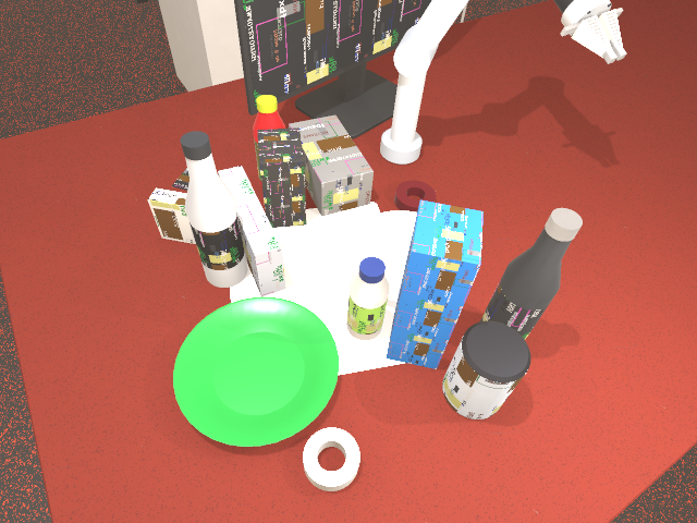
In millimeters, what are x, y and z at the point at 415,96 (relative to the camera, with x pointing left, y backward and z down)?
(-110, -770, -272)

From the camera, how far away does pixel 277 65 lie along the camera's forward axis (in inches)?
30.12

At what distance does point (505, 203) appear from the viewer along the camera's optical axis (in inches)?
31.85

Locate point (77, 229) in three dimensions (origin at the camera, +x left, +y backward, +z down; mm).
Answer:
(418, -722, -50)

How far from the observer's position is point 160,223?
69.2cm

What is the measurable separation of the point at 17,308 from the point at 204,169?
1.129 feet

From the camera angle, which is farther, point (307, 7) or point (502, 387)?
point (307, 7)

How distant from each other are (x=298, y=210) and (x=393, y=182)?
19.9 cm

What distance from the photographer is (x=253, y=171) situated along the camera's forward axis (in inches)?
32.63

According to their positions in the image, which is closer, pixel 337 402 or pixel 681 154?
pixel 337 402

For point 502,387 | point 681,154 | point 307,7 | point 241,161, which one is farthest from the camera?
point 681,154

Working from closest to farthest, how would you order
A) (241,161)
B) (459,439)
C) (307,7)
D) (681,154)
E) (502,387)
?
(502,387) → (459,439) → (307,7) → (241,161) → (681,154)

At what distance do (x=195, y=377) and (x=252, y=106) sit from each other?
0.452m

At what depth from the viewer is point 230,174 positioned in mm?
683

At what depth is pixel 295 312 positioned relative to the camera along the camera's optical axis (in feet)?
2.041

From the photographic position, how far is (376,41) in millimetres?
907

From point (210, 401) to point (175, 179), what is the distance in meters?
0.421

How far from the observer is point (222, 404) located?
0.552 metres

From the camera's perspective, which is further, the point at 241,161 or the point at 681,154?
the point at 681,154

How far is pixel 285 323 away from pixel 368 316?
0.118 metres

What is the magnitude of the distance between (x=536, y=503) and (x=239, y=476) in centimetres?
32.3

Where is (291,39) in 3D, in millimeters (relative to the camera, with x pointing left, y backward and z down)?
(92, -755, -358)

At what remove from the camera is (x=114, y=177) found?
2.631 ft
